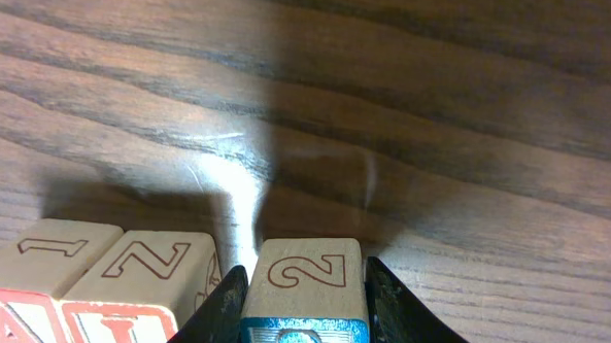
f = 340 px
How much farther than the spot at pixel (499, 87) is the spot at pixel (396, 252) from the camera in millimetres?
=> Approx. 21 millimetres
Determine whether the spot at pixel (73, 36) is located at a distance greater than 50 millimetres from the camera. Answer yes or no.
=> Yes
What's the camera's distance to the spot at pixel (355, 210) in millimetres?
=> Approx. 96 millimetres
